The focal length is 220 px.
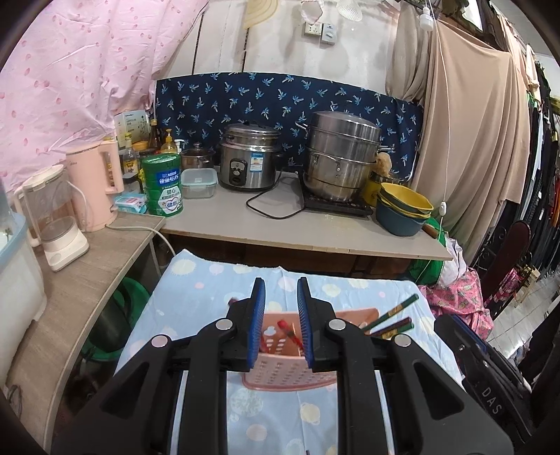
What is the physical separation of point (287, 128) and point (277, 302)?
0.845 m

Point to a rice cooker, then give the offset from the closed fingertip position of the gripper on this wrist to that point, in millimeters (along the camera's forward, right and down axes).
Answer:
[250,159], offset (646, -111, -289)

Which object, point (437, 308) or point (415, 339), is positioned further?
point (437, 308)

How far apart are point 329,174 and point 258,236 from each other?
0.340 metres

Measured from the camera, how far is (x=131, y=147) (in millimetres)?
688

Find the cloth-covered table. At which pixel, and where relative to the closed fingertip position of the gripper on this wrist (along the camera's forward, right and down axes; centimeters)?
[210,308], offset (26.2, -14.0, 12.7)

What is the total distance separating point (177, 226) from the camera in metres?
0.592

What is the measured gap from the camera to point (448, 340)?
110 millimetres

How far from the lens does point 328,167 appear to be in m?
0.722

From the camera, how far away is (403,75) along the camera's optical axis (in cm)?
80.4

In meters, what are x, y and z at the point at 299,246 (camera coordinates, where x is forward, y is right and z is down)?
(0.608, 0.053, 0.056)

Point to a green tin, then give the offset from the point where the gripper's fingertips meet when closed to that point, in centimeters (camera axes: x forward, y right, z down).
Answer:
[162,184], offset (43.2, -34.8, -16.0)

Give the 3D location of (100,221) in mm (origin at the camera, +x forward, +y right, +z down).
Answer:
(462, -519, -18)

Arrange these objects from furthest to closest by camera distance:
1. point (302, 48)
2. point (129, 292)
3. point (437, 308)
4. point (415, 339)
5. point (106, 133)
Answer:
point (302, 48) > point (437, 308) > point (106, 133) > point (129, 292) > point (415, 339)

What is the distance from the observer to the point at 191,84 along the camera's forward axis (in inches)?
33.09

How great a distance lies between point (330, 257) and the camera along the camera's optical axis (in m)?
0.758

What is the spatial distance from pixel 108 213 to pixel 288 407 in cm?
65.3

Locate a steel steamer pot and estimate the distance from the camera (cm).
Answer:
(341,158), 68.9 cm

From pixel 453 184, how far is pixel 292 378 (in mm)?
1270

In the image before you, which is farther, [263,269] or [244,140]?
[244,140]

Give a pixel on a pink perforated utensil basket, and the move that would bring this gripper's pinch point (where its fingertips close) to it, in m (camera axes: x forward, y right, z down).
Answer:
[280, 378], offset (0.116, 0.000, 0.176)

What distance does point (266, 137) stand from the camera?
0.774 m
